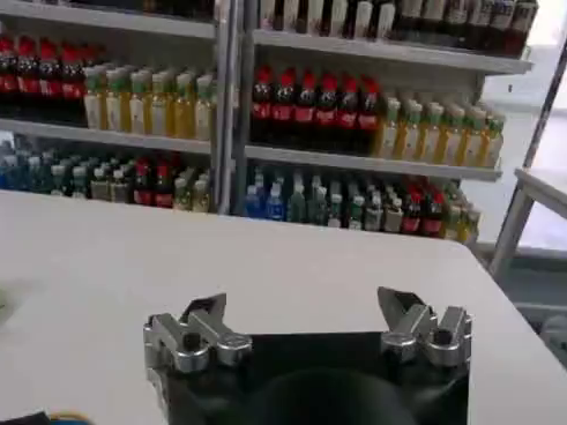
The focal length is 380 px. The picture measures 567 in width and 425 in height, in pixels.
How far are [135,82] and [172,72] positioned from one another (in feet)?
0.467

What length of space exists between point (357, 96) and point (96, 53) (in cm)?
94.1

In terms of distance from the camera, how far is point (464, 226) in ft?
4.491

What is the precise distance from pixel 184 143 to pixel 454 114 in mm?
901

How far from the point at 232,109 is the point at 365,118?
17.14 inches

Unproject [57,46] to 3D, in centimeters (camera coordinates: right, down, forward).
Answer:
(-75.0, -54.9, 129.2)

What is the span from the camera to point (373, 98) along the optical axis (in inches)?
49.21

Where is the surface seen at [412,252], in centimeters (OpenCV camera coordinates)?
(19.4, 6.0, 56.6)

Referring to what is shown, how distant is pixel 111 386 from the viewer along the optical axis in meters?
0.305

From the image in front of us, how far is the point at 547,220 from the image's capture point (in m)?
2.087

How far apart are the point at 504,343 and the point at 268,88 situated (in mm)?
1055

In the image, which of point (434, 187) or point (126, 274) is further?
point (434, 187)

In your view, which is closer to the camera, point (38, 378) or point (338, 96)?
point (38, 378)

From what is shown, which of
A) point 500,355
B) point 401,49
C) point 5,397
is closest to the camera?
point 5,397

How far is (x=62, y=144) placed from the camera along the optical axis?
153.3cm

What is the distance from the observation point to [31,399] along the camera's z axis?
0.288 metres

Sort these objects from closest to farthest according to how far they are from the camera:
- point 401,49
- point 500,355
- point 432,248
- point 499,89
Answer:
point 500,355 → point 432,248 → point 401,49 → point 499,89

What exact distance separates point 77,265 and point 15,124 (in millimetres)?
1103

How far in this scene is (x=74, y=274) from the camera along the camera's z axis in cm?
44.0

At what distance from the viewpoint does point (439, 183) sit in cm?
151.2

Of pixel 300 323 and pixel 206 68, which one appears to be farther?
pixel 206 68

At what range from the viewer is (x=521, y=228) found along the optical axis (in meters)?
1.172

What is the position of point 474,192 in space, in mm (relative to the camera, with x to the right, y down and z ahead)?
(957, -101, 1884)
